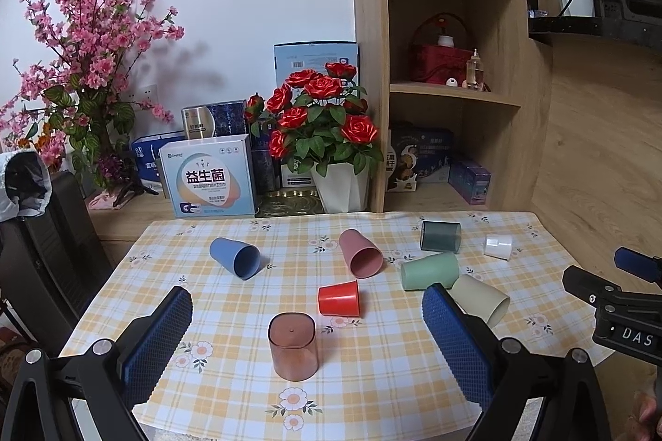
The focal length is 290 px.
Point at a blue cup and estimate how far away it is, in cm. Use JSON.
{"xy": [238, 257], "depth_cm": 57.2}
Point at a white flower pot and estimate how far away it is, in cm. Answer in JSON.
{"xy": [342, 190], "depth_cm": 72.2}
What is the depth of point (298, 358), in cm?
32.6
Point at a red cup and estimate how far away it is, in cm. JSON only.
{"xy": [339, 299], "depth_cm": 43.6}
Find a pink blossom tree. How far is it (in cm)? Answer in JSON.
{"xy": [107, 27], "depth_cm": 61.6}
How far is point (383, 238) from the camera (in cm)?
66.5
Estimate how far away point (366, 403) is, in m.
0.312
